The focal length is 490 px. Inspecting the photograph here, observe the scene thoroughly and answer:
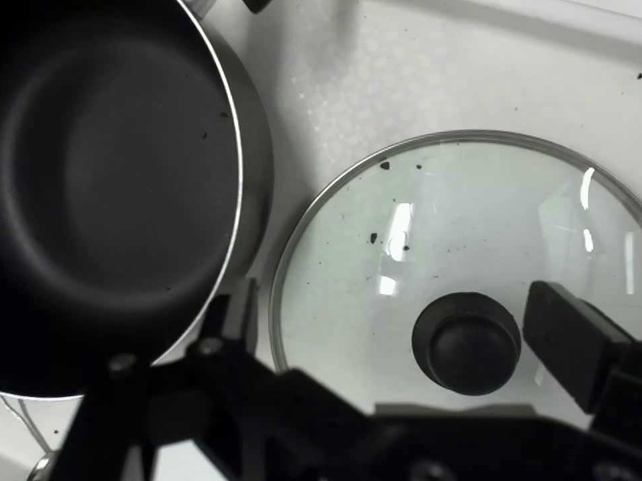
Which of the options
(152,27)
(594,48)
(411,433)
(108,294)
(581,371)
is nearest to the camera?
(411,433)

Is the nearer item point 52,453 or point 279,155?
point 279,155

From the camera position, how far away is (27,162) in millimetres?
359

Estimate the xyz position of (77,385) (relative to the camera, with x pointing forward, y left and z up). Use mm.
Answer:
(275, 140, -83)

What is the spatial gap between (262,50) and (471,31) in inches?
5.22

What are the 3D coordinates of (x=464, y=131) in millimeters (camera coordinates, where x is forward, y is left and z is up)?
(309, -88, 68)

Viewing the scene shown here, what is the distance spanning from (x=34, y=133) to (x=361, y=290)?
0.876ft

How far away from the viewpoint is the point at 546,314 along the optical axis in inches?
6.00

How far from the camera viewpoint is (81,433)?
86 millimetres

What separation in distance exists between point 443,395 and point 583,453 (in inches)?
10.59

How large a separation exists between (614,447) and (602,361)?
5.4cm

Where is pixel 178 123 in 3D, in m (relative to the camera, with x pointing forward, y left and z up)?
(0.343, 0.101, 0.083)

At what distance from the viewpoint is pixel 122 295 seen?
0.363 meters

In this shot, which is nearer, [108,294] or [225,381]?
[225,381]

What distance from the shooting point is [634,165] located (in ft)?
0.979

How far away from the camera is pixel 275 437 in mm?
90

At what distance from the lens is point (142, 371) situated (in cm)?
10.3

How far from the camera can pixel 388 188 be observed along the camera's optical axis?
322mm

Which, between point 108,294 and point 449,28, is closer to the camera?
point 449,28

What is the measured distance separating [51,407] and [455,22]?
0.416m

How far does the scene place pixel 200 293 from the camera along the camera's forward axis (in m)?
0.341

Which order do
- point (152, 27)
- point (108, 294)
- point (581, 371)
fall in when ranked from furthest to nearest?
point (108, 294) → point (152, 27) → point (581, 371)

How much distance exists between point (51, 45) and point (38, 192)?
0.107 meters
